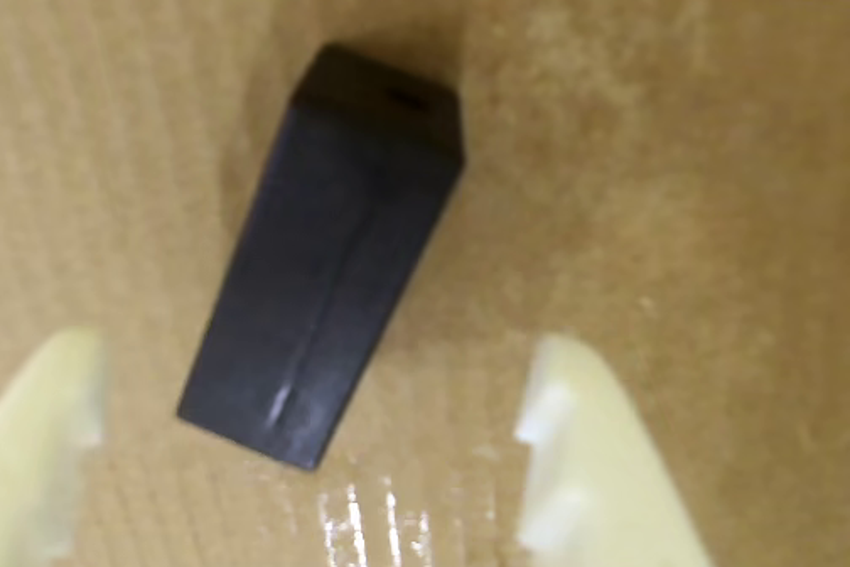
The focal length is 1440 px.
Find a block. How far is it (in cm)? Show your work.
Location: (326, 252)
Endpoints: (250, 448), (401, 72)
Size in pixels = √((401 - 250)² + (448 - 72)²) = 405 px
True size ≈ 3.7 cm
Distance from the camera = focal length · true size / size in pixels = 1440 · 3.7 / 405 = 13.2 cm
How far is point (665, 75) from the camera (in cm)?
13.3
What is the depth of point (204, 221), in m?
0.14
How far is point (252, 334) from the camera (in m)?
0.13
